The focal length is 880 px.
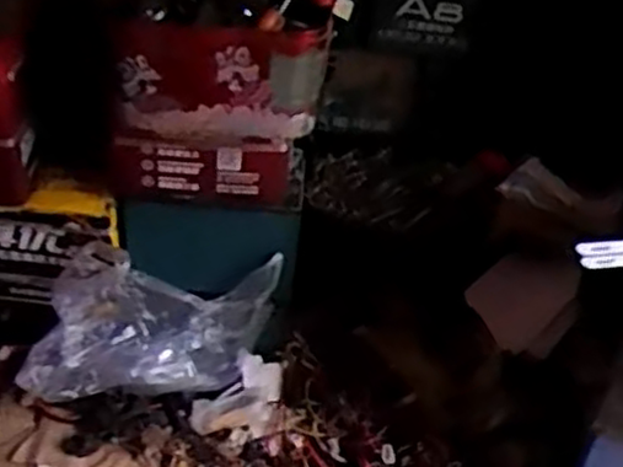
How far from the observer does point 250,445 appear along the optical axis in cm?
116.5

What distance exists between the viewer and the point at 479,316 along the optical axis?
117.2 centimetres

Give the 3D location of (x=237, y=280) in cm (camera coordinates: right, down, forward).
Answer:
(-9.6, 6.1, 113.9)

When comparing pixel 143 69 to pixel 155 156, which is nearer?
pixel 143 69

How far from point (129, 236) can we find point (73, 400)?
0.237 meters

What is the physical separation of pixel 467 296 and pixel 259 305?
0.278 meters

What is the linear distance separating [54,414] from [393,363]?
0.463 m

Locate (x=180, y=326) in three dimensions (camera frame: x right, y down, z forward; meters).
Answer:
(-0.171, 0.121, 1.138)

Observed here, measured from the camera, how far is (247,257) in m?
1.119

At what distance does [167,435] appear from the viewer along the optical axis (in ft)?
3.816

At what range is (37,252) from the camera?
1139mm

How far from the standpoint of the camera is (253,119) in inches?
37.08

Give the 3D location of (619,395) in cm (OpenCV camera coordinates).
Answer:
(30.2, 15.8, 85.8)

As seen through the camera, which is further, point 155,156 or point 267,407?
point 267,407

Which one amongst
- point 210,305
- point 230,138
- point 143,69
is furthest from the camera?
point 210,305

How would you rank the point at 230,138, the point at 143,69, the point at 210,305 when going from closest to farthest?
the point at 143,69 → the point at 230,138 → the point at 210,305

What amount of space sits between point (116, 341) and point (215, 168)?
0.940 feet

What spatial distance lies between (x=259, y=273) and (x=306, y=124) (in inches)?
9.78

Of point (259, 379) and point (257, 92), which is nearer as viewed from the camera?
point (257, 92)

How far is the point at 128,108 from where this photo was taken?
0.921m

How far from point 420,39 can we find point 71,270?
23.78 inches

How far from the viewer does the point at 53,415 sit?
1.182 m

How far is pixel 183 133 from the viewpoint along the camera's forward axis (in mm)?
961
